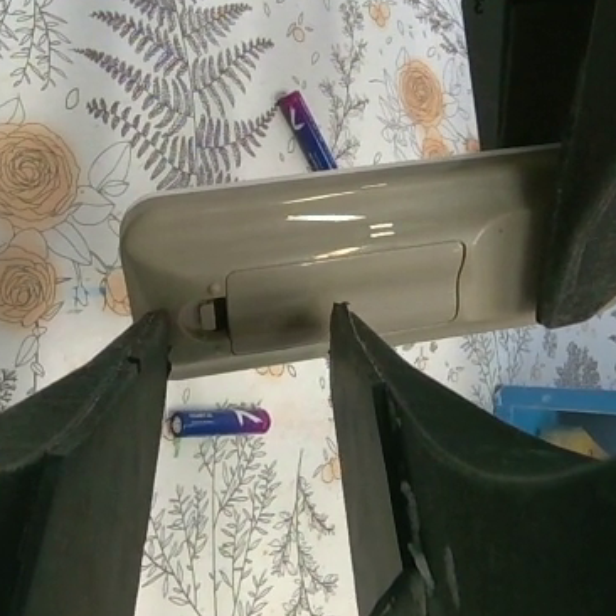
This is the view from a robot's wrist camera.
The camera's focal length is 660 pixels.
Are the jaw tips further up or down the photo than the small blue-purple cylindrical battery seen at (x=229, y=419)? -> up
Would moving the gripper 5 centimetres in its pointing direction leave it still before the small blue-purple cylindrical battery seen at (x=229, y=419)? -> no
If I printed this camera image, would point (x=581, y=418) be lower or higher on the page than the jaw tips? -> lower
